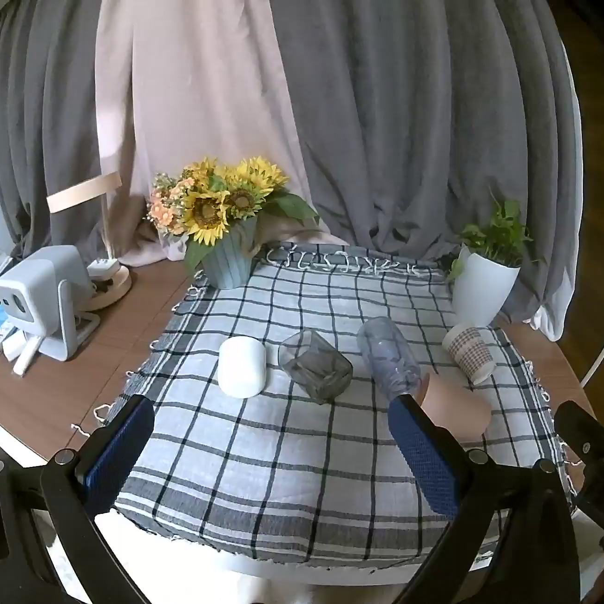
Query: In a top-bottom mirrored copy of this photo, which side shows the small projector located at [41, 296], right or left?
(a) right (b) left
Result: (b)
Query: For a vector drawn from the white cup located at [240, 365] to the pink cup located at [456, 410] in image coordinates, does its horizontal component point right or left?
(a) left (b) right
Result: (b)
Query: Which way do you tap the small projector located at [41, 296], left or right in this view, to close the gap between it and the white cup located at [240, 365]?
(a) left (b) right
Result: (b)
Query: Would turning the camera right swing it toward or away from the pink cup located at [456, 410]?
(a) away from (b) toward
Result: (b)
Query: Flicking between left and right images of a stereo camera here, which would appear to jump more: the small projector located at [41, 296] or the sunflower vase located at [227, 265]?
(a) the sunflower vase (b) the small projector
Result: (b)
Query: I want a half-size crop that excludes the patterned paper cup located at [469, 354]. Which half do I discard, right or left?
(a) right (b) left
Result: (a)
